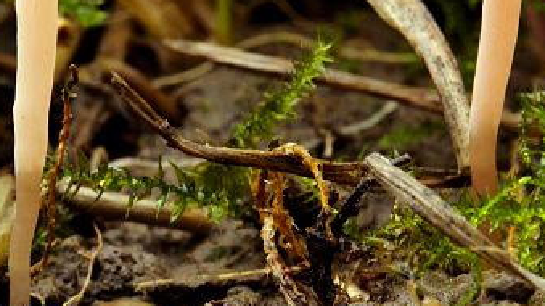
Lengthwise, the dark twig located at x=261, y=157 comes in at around 0.027 m.
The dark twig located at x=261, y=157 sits 0.128 m from the camera.
